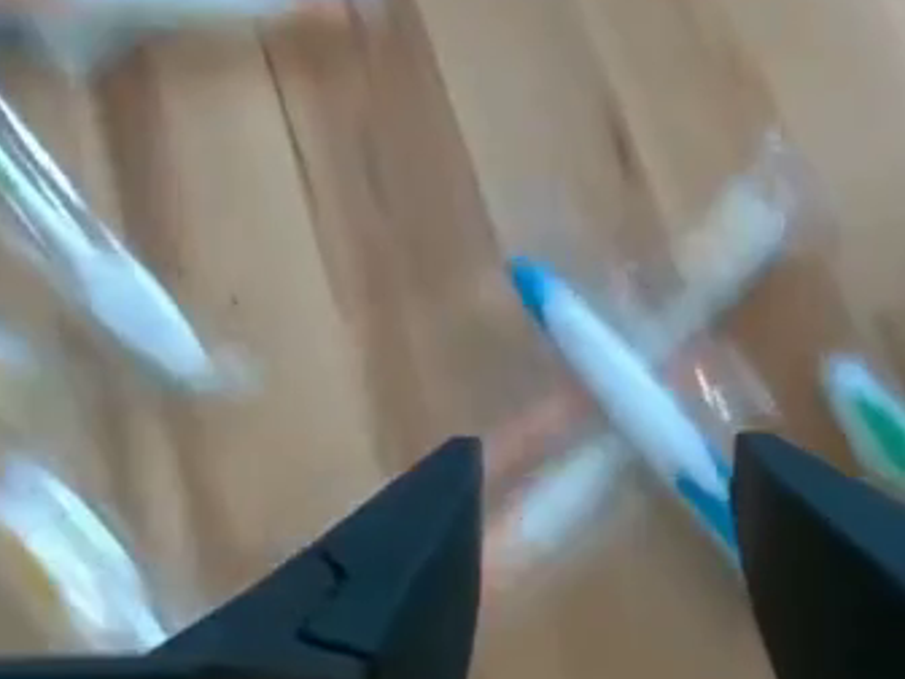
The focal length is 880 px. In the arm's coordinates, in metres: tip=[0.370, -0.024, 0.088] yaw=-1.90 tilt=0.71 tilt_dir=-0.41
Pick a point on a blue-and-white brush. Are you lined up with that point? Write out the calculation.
Blue-and-white brush: pixel (620, 402)
Spot straight below the gripper: (557, 541)
Offset right in the image: about 0.014 m
Offset up in the image: about 0.032 m
Image right, in the arm's axes = (cos(yaw), sin(yaw)) = (cos(-1.90), sin(-1.90)) = (-0.323, -0.946)
Image up, in the arm's axes = (-sin(yaw), cos(yaw)) = (0.946, -0.323)
Move = offset right * image right + offset up * image up = 0.014 * (-0.323, -0.946) + 0.032 * (0.946, -0.323) = (0.026, -0.024) m
Target = tip + move = (0.370, -0.024) + (0.026, -0.024) = (0.396, -0.048) m
Length of the move = sqrt(0.026^2 + (-0.024)^2) = 0.035 m
Lined up (within 0.02 m)? 0.035 >= 0.02, so no
